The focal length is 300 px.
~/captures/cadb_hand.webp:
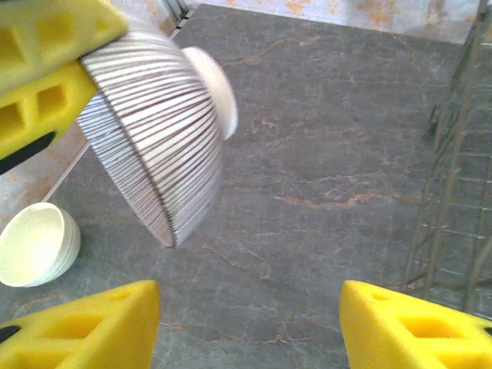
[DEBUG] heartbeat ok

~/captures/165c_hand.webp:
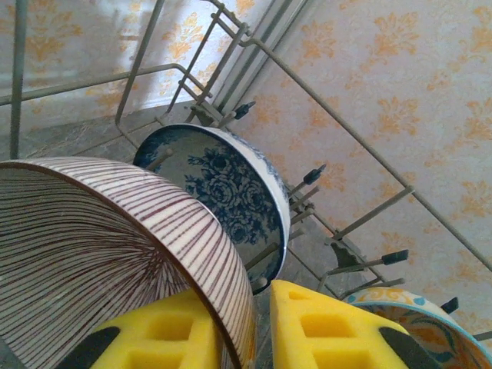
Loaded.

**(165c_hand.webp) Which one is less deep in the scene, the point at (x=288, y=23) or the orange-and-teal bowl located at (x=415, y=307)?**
The orange-and-teal bowl located at (x=415, y=307)

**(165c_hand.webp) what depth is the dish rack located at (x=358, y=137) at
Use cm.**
~23.9 centimeters

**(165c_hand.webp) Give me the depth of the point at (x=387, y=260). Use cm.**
~25.7 centimeters

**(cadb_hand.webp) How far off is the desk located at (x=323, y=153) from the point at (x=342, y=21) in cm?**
~24.5 centimeters

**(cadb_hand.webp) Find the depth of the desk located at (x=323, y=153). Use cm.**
~40.7 centimeters

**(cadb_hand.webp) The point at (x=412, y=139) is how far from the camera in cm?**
~38.0 centimeters

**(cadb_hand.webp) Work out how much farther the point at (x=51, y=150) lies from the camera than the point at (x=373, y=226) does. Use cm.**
~21.3 centimeters

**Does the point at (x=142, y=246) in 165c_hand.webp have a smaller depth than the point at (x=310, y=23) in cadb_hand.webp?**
Yes

